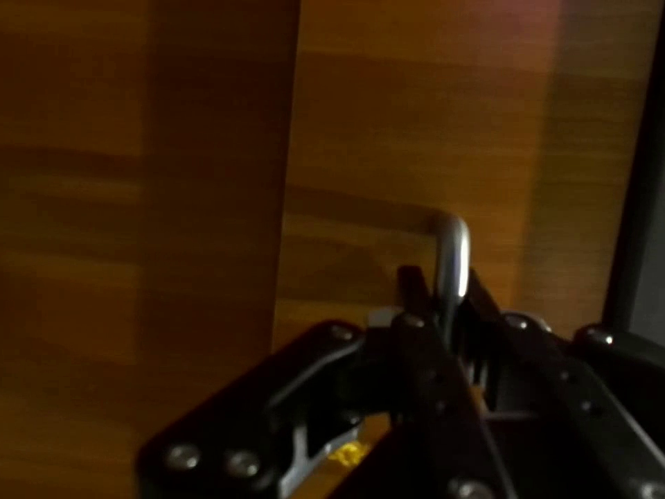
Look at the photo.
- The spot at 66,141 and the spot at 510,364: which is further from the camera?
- the spot at 66,141
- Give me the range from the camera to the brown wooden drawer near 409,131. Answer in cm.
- 16.8 cm
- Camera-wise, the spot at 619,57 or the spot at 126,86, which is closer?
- the spot at 619,57
